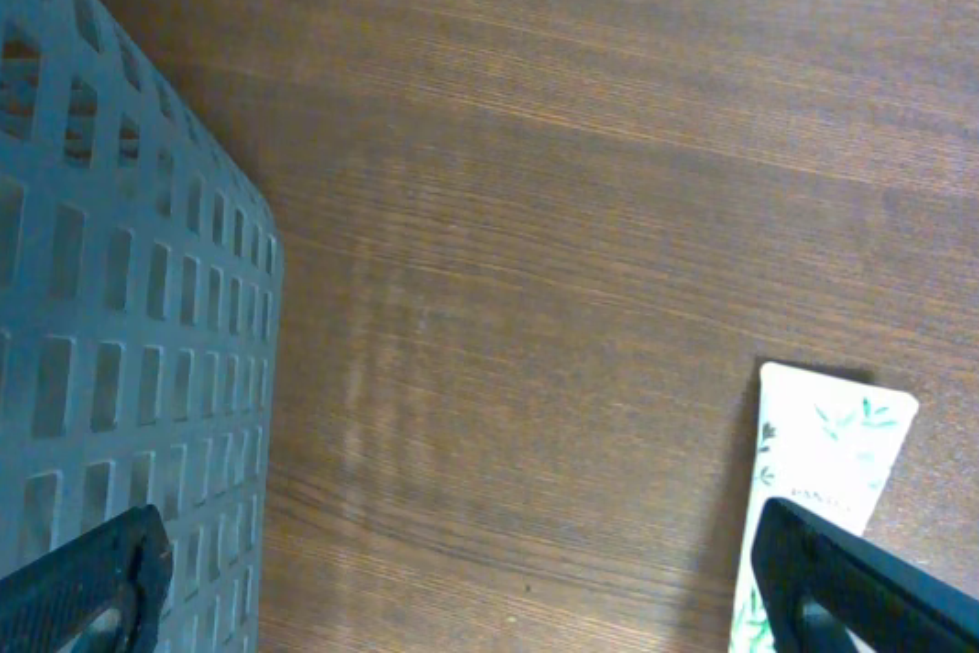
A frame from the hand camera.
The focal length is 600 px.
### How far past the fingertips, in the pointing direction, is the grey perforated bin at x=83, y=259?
8.7 centimeters more.

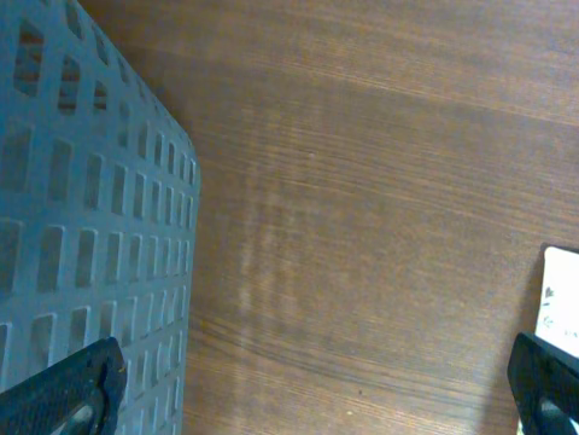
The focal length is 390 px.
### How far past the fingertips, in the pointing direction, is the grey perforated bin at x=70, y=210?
8.1 centimeters more.

